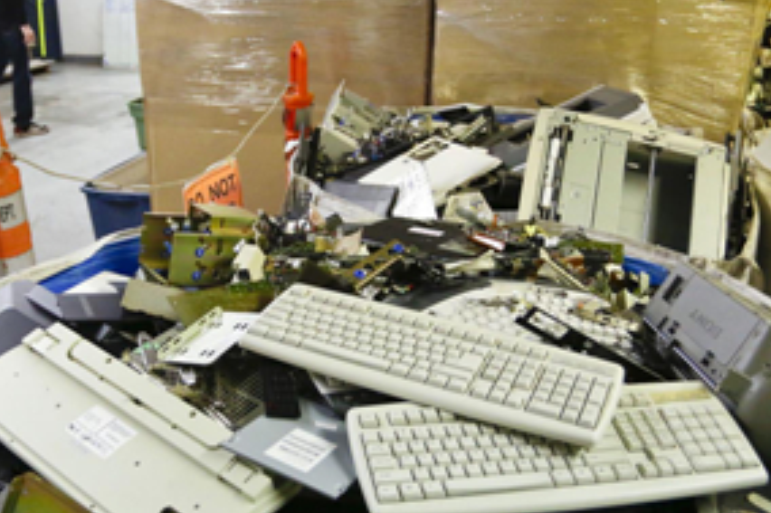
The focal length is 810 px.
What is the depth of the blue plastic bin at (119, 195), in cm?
282.0
